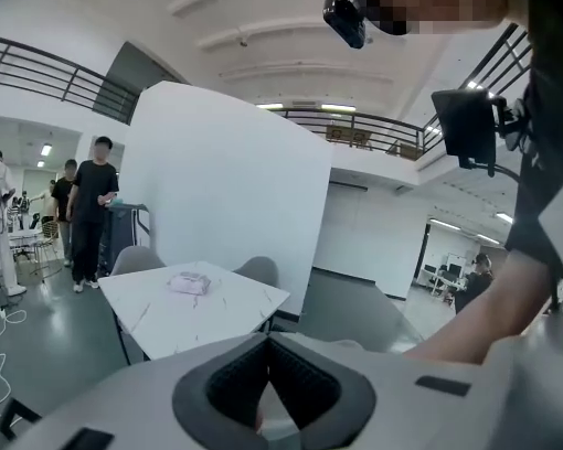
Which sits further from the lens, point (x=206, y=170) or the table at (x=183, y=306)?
Point (x=206, y=170).
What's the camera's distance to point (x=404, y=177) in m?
Approx. 2.61 metres.
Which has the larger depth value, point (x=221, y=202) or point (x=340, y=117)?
Point (x=340, y=117).
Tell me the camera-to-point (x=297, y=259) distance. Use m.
Approx. 1.73 metres.
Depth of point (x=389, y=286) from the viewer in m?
Approx. 3.63 metres.
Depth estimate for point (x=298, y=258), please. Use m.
Approx. 1.73 metres.
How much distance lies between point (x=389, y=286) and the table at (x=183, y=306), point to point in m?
Approx. 4.52 metres.
